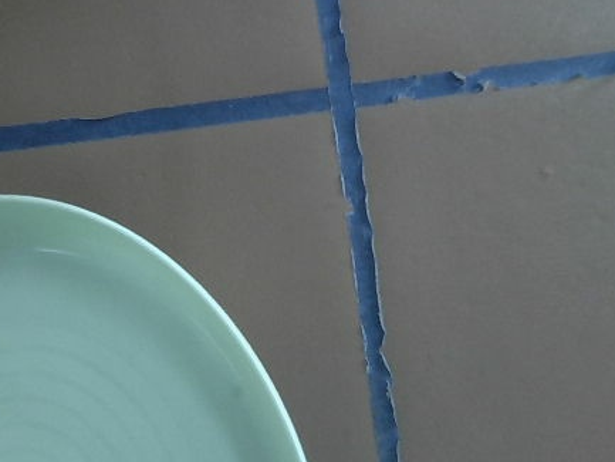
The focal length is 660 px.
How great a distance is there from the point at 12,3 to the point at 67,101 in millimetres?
45

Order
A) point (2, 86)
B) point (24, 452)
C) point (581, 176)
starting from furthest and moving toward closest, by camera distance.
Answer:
point (581, 176)
point (2, 86)
point (24, 452)

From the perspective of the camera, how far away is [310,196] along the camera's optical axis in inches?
10.43

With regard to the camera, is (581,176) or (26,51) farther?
(581,176)

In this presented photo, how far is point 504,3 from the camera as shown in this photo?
0.275m

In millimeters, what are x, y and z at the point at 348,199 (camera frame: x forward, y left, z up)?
(266, -16, 13)

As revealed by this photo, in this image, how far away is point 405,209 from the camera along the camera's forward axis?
0.882ft

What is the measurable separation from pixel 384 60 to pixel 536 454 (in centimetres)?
17.0

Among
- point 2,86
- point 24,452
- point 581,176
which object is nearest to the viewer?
point 24,452

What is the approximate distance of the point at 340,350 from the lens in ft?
0.868

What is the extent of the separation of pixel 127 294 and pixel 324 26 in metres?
0.136

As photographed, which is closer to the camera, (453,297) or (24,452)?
(24,452)

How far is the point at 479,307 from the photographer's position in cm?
27.1

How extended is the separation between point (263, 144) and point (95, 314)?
98 millimetres

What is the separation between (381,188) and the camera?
10.55 inches

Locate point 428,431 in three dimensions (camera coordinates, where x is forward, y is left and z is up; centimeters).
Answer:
(26.8, -4.8, -8.0)

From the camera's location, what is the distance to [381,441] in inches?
10.47

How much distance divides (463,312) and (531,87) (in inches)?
3.79

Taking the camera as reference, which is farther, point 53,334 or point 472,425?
point 472,425

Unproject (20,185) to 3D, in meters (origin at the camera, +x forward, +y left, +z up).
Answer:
(0.253, 0.112, 0.018)

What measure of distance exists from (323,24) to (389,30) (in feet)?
0.090

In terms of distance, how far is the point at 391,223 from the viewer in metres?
0.268

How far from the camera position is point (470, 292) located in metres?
0.271
